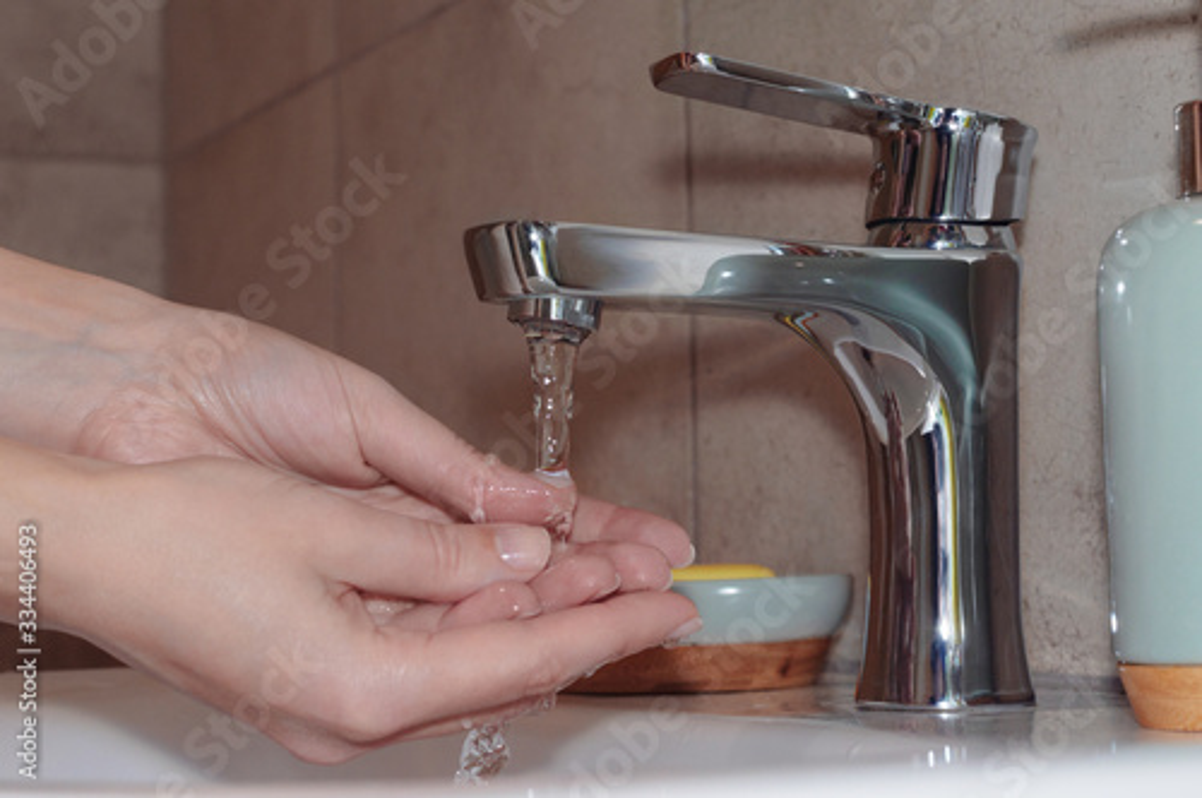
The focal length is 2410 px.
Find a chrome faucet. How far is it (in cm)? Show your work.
Location: (876, 342)
Opposite edges: (683, 54), (1030, 703)
Size in pixels = sqrt((1030 - 683)^2 + (703 - 54)^2) = 736 px
Actual size: about 20.1 cm
Depth = focal length * actual size / size in pixels = 2410 * 20.1 / 736 = 65.8 cm
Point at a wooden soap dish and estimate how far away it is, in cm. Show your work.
Location: (712, 669)
Opposite edges: (568, 688), (825, 659)
Size in pixels = sqrt((825 - 568)^2 + (688 - 659)^2) = 259 px
Actual size: about 7.8 cm
Depth = focal length * actual size / size in pixels = 2410 * 7.8 / 259 = 72.6 cm
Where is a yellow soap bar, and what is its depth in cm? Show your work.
Location: (722, 573)
Opposite edges: (674, 573), (772, 573)
Size in pixels = 772 - 674 = 98 px
Actual size: about 3.0 cm
Depth = focal length * actual size / size in pixels = 2410 * 3.0 / 98 = 73.8 cm
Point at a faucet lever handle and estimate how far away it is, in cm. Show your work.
Location: (897, 130)
Opposite edges: (657, 63), (1022, 188)
Size in pixels = sqrt((1022 - 657)^2 + (188 - 63)^2) = 386 px
Actual size: about 10.6 cm
Depth = focal length * actual size / size in pixels = 2410 * 10.6 / 386 = 66.2 cm
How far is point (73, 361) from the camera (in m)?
0.686
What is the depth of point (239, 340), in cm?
68.7
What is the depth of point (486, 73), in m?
0.976
